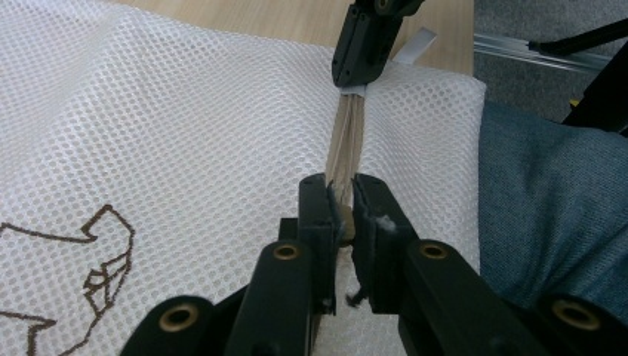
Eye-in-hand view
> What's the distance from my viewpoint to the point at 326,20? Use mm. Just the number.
212
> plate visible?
nope
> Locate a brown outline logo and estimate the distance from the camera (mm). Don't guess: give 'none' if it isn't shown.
95,260, 137 mm
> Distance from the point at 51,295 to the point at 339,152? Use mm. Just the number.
139
